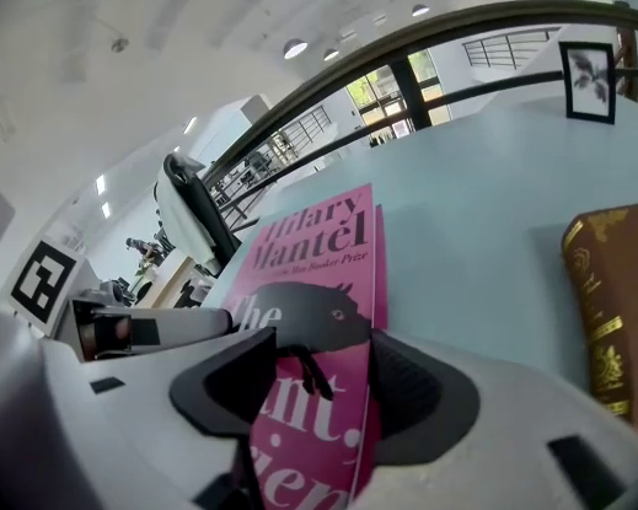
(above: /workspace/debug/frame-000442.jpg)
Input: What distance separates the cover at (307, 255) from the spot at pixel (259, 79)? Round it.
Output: 601cm
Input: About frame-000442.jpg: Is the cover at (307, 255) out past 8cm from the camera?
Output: yes
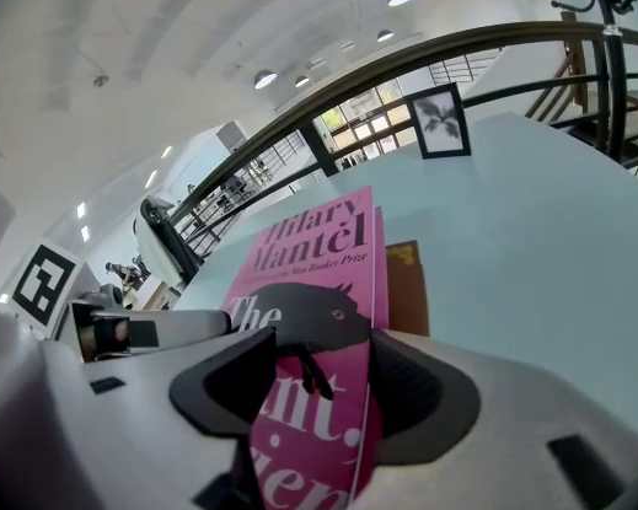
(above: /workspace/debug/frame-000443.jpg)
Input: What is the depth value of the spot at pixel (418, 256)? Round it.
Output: 22cm
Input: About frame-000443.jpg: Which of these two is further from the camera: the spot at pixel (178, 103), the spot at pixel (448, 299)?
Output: the spot at pixel (178, 103)
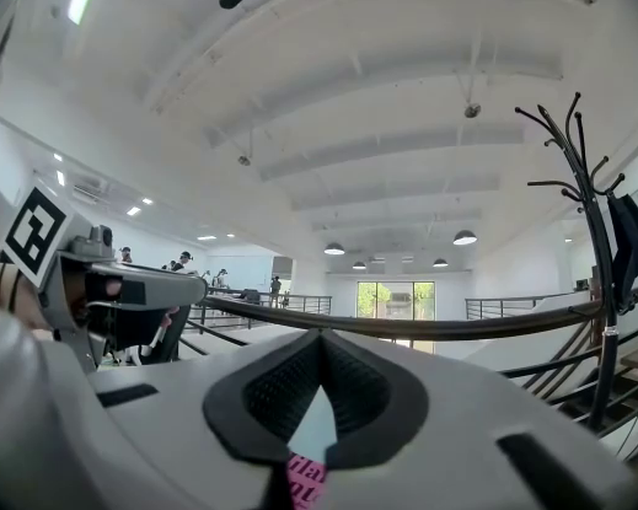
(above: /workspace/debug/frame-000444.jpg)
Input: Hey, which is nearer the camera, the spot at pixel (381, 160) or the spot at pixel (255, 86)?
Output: the spot at pixel (255, 86)
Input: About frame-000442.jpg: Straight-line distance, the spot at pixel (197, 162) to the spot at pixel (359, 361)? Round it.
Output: 104cm
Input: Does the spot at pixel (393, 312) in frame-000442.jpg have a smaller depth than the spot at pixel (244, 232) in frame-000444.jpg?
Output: yes
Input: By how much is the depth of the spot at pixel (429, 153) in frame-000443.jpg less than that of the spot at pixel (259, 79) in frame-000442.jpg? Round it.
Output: 323cm
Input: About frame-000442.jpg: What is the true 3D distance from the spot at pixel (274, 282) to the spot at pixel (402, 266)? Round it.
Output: 14cm
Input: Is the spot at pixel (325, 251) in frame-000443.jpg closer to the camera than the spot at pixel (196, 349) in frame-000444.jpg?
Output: yes
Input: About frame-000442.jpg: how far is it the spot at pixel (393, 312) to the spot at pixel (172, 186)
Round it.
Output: 87cm
